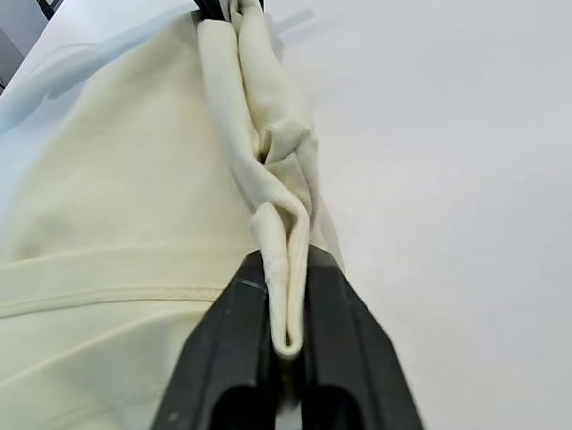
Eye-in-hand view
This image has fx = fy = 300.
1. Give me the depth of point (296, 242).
3.1 in
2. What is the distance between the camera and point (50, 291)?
4.4 in
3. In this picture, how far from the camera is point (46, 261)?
4.9 in
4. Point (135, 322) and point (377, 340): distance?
2.9 in
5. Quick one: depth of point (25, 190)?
6.5 in
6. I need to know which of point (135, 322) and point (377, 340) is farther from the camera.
point (135, 322)
